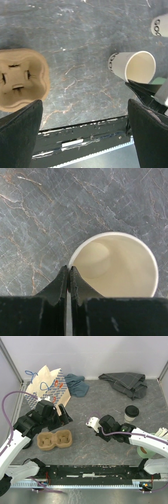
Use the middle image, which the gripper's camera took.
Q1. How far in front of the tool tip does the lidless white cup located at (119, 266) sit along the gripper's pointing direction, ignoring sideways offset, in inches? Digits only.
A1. 1.3

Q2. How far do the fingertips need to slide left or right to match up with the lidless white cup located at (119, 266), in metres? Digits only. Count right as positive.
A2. +0.067

